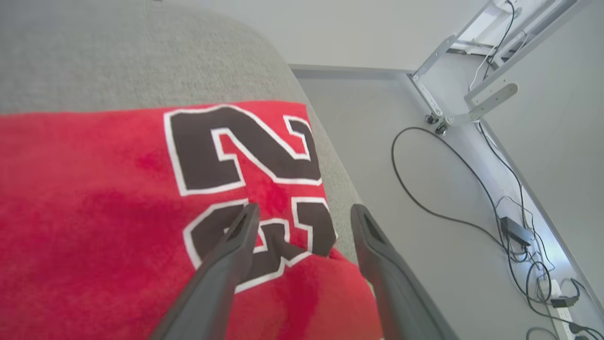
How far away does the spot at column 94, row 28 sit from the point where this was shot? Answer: 19.1 cm
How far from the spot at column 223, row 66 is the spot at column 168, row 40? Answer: 5.5 cm
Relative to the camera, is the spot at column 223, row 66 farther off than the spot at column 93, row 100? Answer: yes
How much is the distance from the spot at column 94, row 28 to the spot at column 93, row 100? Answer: 8.7 cm
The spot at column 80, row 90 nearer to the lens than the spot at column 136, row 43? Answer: yes
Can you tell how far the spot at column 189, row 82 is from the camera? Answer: 20.1 cm
